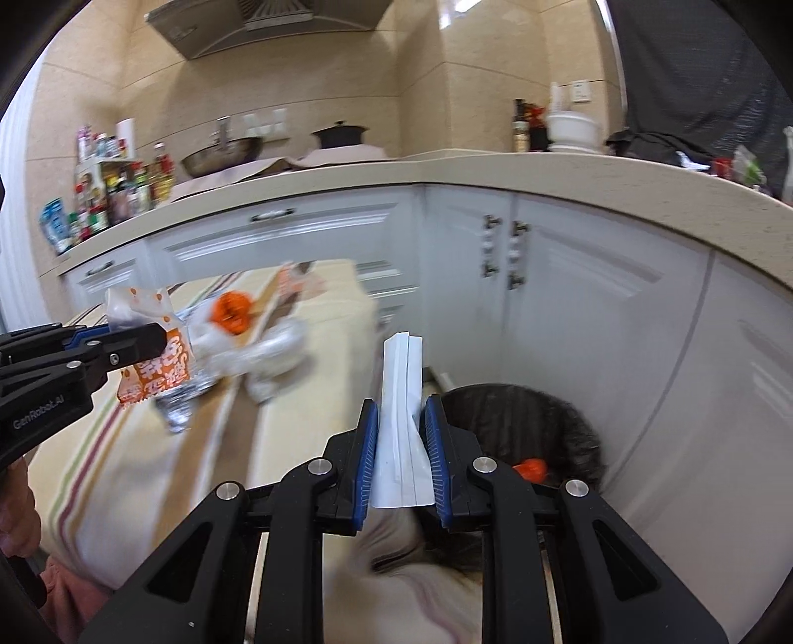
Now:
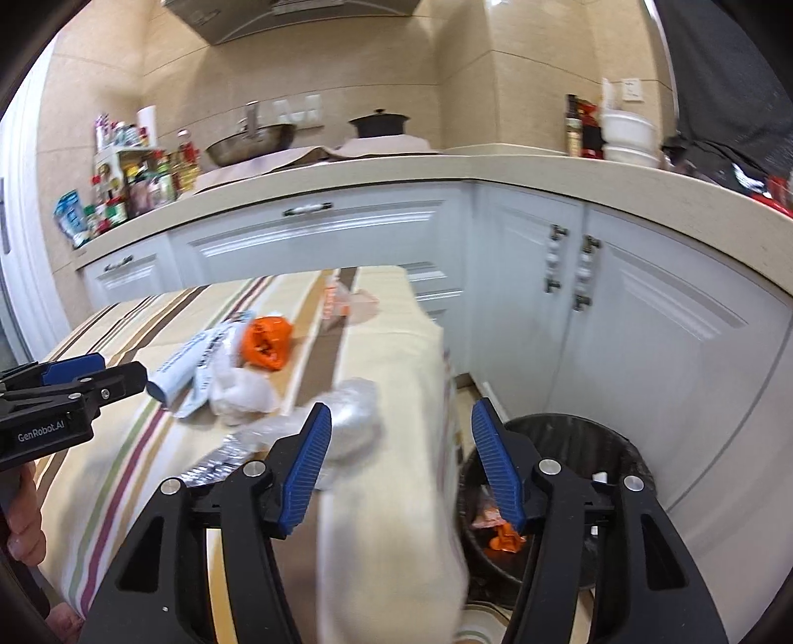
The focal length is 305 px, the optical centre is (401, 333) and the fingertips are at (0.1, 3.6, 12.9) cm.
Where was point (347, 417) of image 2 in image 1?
[280, 341]
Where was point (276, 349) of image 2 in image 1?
[239, 316]
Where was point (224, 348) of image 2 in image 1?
[197, 314]
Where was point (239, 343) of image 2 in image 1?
[209, 310]
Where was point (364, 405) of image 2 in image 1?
[295, 332]
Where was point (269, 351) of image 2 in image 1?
[232, 319]
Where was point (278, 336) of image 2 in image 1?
[241, 305]
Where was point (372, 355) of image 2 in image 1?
[315, 318]
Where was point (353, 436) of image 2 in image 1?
[287, 356]
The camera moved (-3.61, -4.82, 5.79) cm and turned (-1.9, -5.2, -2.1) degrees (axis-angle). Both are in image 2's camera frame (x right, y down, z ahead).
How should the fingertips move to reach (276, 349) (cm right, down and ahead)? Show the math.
Match in image 1: (239, 316)
Lens distortion: too large to triangulate
Depth ≈ 24.9 cm
Right of the camera ≈ -10.8 cm
Down from the camera ≈ 1.4 cm
Offset = (right, down, depth) - fingertips = (-10.8, 1.4, 24.9) - (0.1, 3.6, 12.9) = (-10.9, -2.2, 12.0) cm
Between the fingers? no
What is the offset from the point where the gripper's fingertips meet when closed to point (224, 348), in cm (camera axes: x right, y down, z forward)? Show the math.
Match in image 1: (197, 314)
Lens distortion: too large to triangulate
Depth ≈ 23.7 cm
Right of the camera ≈ -15.6 cm
Down from the camera ≈ 1.3 cm
Offset = (right, down, depth) - fingertips = (-15.6, 1.3, 23.7) - (0.1, 3.6, 12.9) = (-15.7, -2.3, 10.8) cm
Between the fingers? no
